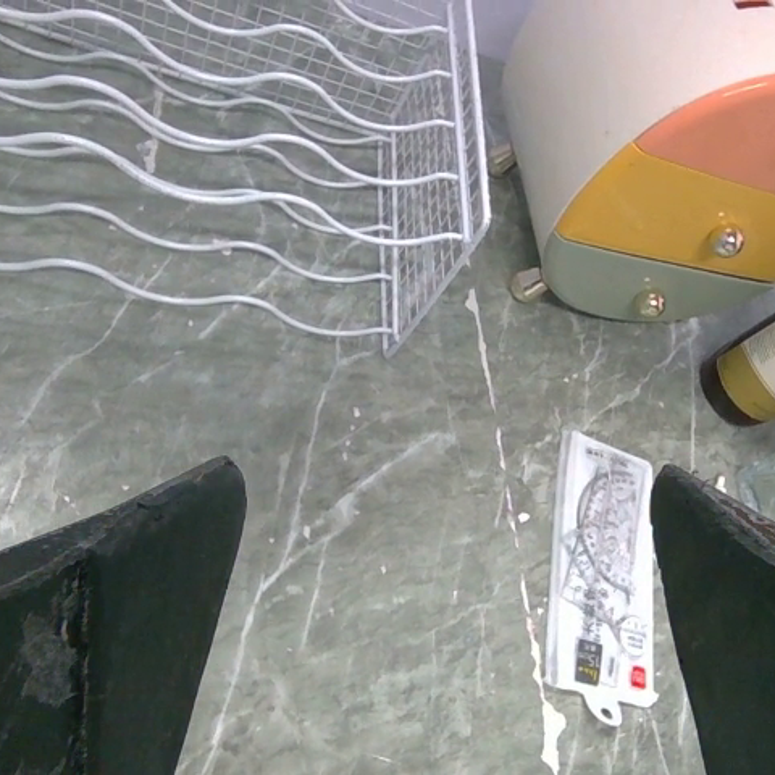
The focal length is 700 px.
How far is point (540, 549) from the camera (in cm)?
45.6
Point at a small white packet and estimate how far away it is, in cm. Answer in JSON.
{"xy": [598, 645], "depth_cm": 44.0}
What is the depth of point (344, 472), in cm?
41.4
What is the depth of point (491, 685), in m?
0.40
